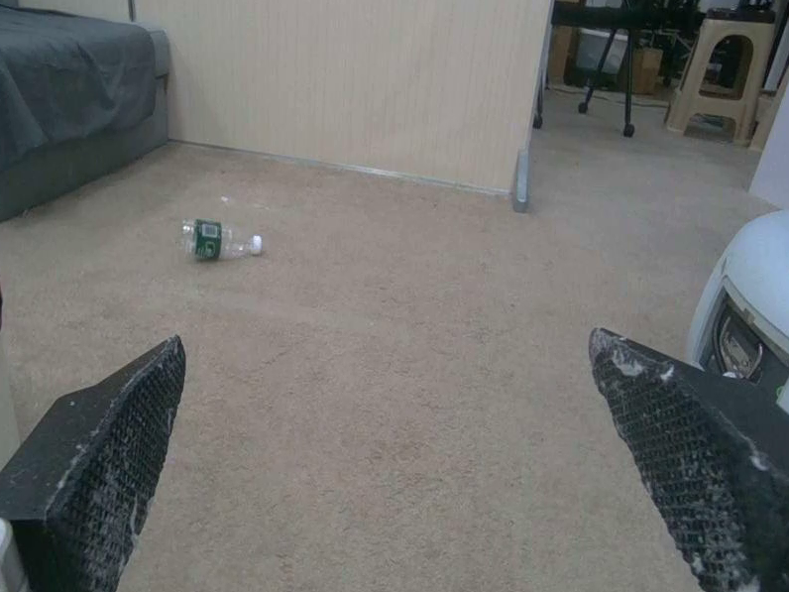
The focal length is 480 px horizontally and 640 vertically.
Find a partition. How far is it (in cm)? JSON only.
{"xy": [342, 69], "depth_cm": 140.0}
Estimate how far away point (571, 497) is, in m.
0.524
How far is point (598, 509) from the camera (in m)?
0.514
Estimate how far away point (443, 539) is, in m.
0.466
